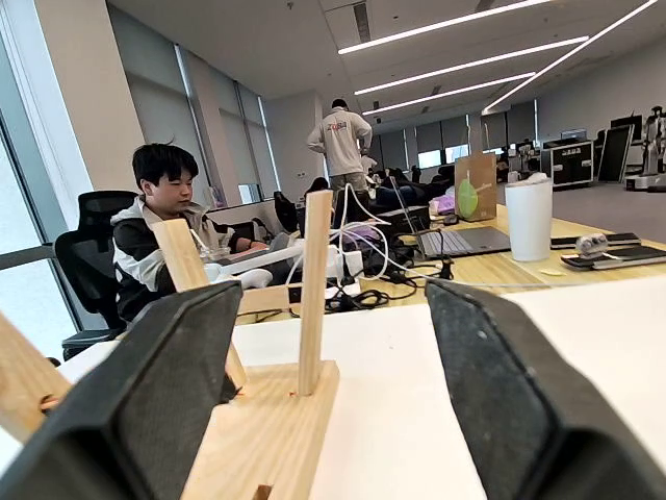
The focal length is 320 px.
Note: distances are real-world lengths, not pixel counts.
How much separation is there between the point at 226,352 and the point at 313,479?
0.654ft

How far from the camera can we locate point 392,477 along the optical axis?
25.1 centimetres

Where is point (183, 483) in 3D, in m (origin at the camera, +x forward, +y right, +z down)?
(0.069, -0.033, 0.047)

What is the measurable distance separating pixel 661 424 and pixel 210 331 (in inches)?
14.04

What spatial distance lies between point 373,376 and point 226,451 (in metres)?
0.18

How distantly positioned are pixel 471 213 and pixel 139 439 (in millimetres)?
1395

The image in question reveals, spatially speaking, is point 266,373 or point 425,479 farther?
point 266,373

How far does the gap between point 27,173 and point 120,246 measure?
94.4 centimetres

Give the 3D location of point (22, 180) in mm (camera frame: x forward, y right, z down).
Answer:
(1512, -1501, -426)

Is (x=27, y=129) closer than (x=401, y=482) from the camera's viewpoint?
No

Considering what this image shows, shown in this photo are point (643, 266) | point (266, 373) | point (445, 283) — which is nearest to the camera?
point (445, 283)

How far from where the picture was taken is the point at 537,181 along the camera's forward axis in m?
0.64

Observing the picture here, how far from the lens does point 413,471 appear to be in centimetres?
25.4

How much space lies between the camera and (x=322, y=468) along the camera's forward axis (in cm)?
27.0

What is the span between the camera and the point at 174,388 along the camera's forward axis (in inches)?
2.58

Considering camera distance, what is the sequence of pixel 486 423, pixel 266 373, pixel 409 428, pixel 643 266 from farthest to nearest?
pixel 643 266
pixel 266 373
pixel 409 428
pixel 486 423

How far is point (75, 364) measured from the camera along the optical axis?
1.929 feet

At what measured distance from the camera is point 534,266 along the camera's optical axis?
2.176 ft

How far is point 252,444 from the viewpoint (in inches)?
11.06

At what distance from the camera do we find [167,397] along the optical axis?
0.06 meters

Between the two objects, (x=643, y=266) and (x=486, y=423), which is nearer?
(x=486, y=423)

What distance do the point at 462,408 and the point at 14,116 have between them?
214.2cm

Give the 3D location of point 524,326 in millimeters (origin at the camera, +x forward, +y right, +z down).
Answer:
(64, 39, 12)
